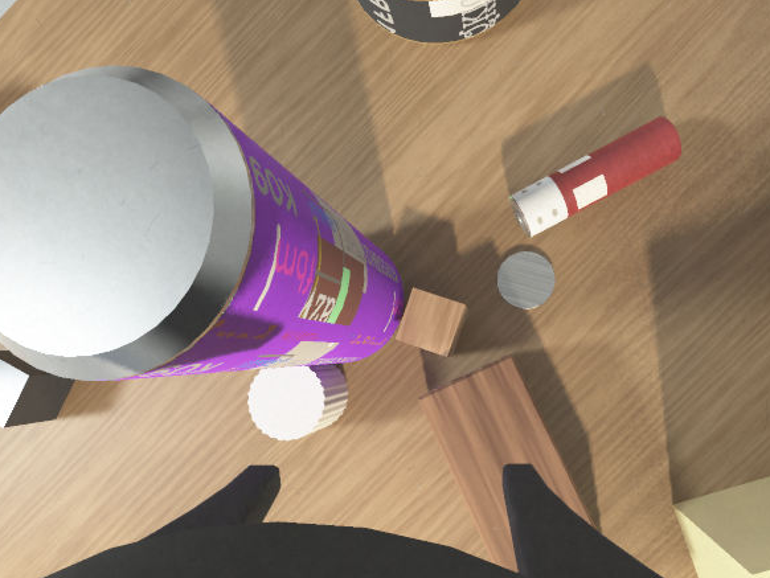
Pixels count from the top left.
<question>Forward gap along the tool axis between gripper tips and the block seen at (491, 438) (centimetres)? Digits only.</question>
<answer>7.9</answer>
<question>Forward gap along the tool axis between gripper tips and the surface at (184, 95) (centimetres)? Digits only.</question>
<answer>0.8</answer>
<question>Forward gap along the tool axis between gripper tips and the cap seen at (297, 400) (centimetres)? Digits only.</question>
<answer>9.0</answer>
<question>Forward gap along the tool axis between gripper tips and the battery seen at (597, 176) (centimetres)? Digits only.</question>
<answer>11.4</answer>
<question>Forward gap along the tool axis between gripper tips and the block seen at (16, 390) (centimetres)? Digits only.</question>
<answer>10.8</answer>
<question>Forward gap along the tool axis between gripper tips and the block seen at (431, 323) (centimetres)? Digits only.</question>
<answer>10.1</answer>
